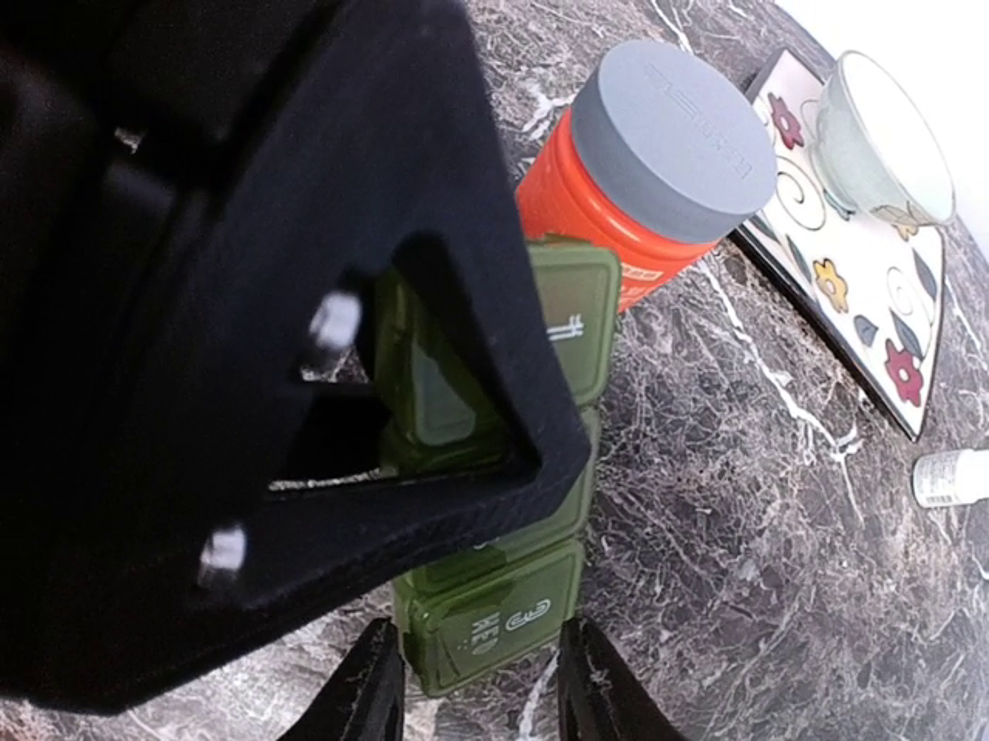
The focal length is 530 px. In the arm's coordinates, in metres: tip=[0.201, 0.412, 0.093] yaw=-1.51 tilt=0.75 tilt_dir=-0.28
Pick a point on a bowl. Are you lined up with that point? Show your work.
Bowl: at (876, 158)
Where the gripper would land, going straight down: (482, 639)
Error right in the picture ≈ 0.215 m
Error up in the picture ≈ 0.182 m
Picture right, in the arm's axes = (cos(yaw), sin(yaw)) = (cos(-1.51), sin(-1.51)) = (0.061, -0.998)
Picture up, in the arm's axes = (-sin(yaw), cos(yaw)) = (0.998, 0.061)
Move = error right · picture right + error up · picture up = 0.215 · (0.061, -0.998) + 0.182 · (0.998, 0.061) = (0.195, -0.203) m
Goal = tip + move = (0.201, 0.412) + (0.195, -0.203) = (0.396, 0.209) m
Length of the move = √(0.195² + (-0.203)²) = 0.281 m
Lined up (within 0.02 m)? 0.281 ≥ 0.02, so no
